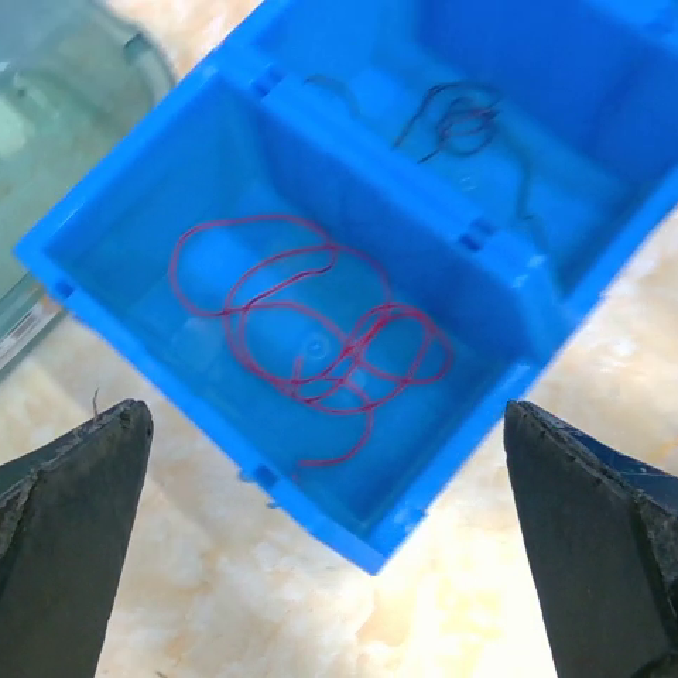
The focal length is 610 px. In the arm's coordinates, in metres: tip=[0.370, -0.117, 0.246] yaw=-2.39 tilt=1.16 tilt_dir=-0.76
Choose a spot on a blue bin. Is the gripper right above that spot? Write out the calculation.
Blue bin: at (554, 105)
Spot straight below the gripper: (379, 479)
Error right in the image: about 0.118 m
Error up in the image: about 0.230 m
Image right, in the arm's axes = (cos(yaw), sin(yaw)) = (cos(-2.39), sin(-2.39)) = (-0.731, -0.683)
Image up, in the arm's axes = (-sin(yaw), cos(yaw)) = (0.683, -0.731)
Move = error right * image right + error up * image up = 0.118 * (-0.731, -0.683) + 0.230 * (0.683, -0.731) = (0.071, -0.249) m
New position = tip + move = (0.370, -0.117) + (0.071, -0.249) = (0.441, -0.366) m
Length of the move = sqrt(0.071^2 + (-0.249)^2) = 0.259 m
Lined up (within 0.02 m)? 0.259 >= 0.02, so no
